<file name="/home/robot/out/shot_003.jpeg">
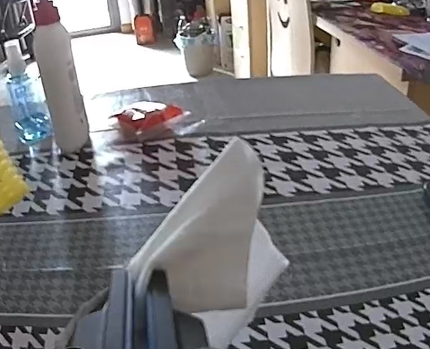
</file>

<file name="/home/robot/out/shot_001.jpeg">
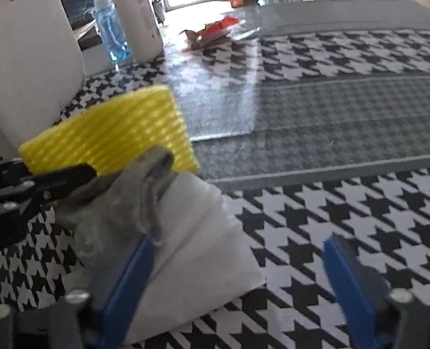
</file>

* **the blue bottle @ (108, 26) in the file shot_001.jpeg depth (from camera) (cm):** 36.6
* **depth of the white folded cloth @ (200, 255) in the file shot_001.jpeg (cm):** 13.3
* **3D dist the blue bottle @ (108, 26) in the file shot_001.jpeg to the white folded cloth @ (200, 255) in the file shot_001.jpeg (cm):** 37.8
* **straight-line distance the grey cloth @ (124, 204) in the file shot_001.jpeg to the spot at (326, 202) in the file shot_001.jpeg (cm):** 11.1
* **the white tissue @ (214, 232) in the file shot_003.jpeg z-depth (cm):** 11.9
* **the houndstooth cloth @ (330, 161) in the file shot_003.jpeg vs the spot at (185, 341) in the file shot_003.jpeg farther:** houndstooth cloth @ (330, 161) in the file shot_003.jpeg
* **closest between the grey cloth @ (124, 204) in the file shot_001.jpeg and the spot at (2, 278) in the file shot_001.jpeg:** grey cloth @ (124, 204) in the file shot_001.jpeg
